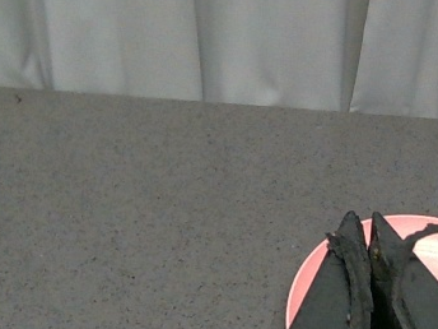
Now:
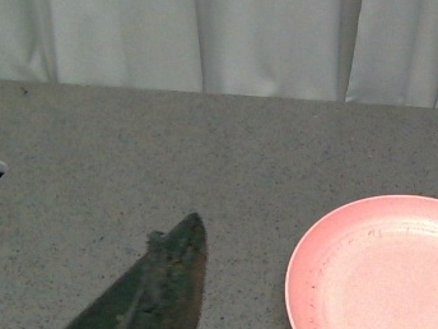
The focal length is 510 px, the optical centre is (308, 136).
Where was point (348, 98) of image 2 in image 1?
[352, 109]
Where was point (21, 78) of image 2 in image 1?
[15, 85]
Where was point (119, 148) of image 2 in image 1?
[114, 160]
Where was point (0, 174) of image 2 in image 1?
out of view
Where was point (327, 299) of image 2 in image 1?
hidden
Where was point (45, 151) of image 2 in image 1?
[38, 163]
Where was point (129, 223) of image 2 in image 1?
[123, 242]
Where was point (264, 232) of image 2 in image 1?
[264, 253]
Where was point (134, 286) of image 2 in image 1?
on the gripper
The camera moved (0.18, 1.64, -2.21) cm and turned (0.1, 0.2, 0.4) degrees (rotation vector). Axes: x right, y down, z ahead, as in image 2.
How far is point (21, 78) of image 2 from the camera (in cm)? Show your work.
Match in image 1: (15, 85)
Lens distortion: small
With the camera's turn undone = (15, 85) rotated by (-0.1, -0.2, -0.4) degrees = (12, 88)
Disparity in y = 88 - 78 = 10 px
Pixels from centre = 88 - 136 = -48 px
Depth = (focal length · move down - pixels from centre · move ahead) / disparity = (510 · 1.64 - (-48) · (-2.21)) / 10 = (836.4 - 106.08) / 10 = 730.32 / 10 = 73.0 cm
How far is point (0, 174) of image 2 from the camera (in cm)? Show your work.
Match in image 1: out of view, so can't triangulate
Depth by eye ≈ 58.0 cm
